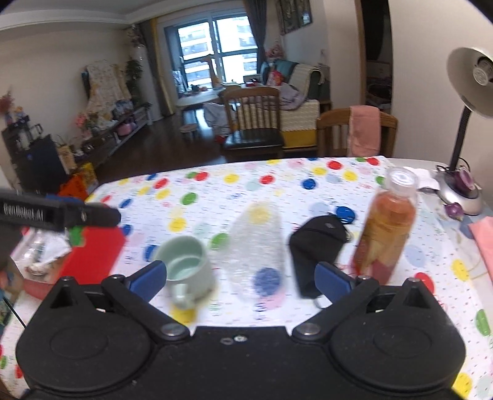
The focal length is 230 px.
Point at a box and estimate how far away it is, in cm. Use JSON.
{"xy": [89, 258], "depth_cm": 33.8}
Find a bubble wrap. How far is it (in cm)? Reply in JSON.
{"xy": [256, 246], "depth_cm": 40.2}
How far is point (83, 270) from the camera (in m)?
0.317
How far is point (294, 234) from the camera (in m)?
0.375
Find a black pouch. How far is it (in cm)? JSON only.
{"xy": [316, 242], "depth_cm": 34.8}
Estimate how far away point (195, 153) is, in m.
2.614
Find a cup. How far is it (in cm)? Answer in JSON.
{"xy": [184, 267], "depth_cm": 36.2}
